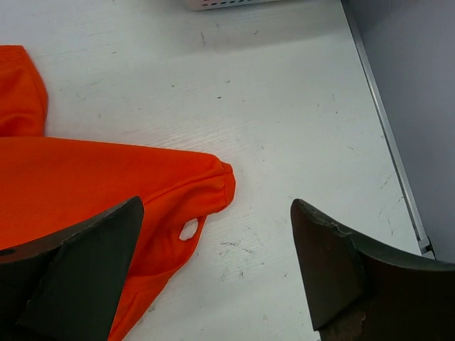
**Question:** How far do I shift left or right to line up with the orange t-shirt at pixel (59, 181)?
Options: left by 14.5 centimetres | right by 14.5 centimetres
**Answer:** left by 14.5 centimetres

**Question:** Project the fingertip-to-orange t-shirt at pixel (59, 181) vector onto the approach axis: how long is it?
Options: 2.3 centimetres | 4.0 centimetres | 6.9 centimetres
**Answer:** 6.9 centimetres

